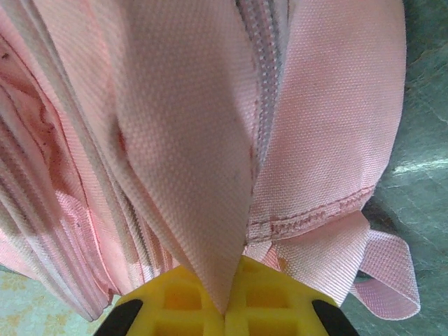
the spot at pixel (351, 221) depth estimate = 4.2 inches.
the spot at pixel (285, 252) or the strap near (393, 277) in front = The spot at pixel (285, 252).
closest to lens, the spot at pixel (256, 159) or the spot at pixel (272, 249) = The spot at pixel (256, 159).
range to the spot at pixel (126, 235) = 3.5 inches.
